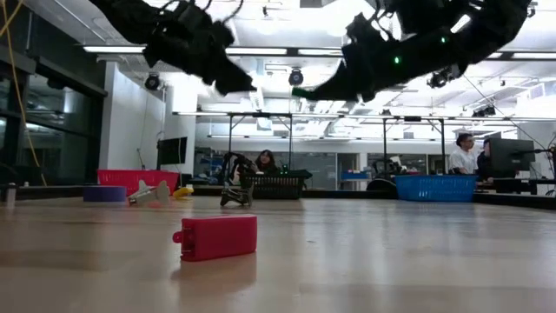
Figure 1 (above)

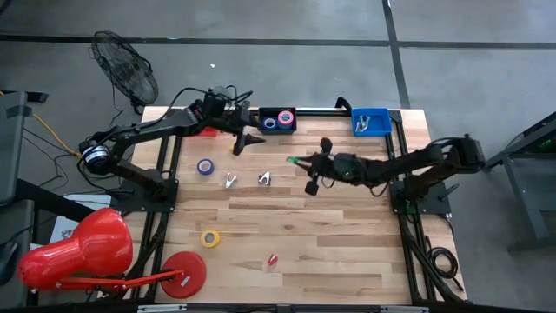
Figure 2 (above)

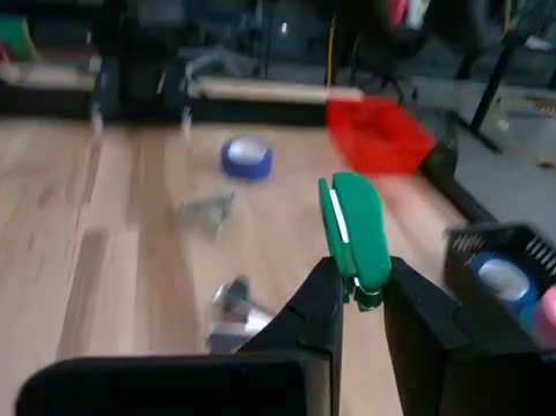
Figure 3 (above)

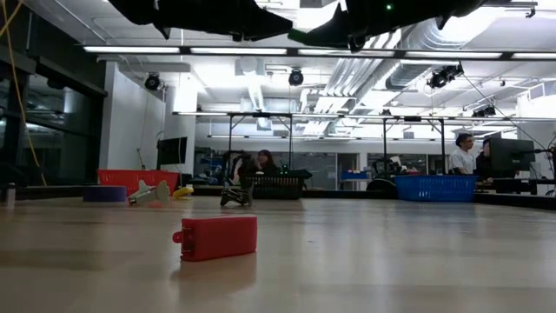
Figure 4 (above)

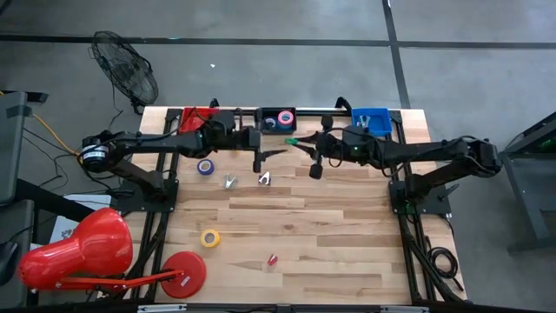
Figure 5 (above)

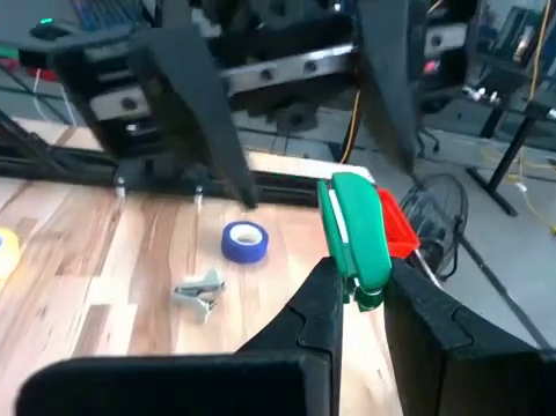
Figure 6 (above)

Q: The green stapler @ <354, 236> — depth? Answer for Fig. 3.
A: approx. 10.2 cm
